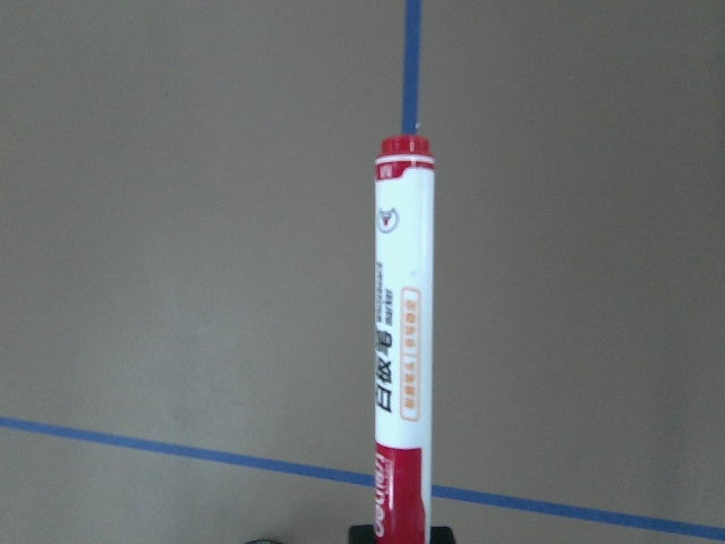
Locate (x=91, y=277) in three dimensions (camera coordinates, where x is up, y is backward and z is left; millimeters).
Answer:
(-2, -419, 216)

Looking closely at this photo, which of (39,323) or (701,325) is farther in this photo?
(39,323)

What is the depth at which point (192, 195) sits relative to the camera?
388 mm

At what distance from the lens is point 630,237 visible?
1.111 feet

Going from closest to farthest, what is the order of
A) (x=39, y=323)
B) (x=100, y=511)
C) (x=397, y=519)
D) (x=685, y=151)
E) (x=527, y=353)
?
(x=397, y=519), (x=685, y=151), (x=527, y=353), (x=39, y=323), (x=100, y=511)

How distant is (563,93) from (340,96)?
14.3cm

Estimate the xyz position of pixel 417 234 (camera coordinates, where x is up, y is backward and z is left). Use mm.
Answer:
(10, -126, -13)

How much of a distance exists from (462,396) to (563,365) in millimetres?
73

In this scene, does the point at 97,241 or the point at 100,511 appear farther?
the point at 100,511

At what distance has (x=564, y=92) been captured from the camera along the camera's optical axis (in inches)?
12.90

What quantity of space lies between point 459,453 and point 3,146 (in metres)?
0.422

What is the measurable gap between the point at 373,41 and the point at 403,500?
0.296m

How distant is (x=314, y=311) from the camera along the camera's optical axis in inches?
15.35

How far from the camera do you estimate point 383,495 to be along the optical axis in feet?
0.439

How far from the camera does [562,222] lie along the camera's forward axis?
1.130 ft

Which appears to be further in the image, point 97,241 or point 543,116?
point 97,241

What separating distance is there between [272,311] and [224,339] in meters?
0.047

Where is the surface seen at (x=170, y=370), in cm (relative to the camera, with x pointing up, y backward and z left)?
(-7.7, -42.4, 15.5)

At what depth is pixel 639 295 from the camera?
1.132 ft

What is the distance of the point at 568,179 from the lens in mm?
338

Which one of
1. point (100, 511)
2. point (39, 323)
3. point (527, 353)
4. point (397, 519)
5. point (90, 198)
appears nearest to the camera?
point (397, 519)

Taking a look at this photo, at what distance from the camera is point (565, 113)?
1.083ft

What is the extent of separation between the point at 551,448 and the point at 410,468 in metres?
0.288
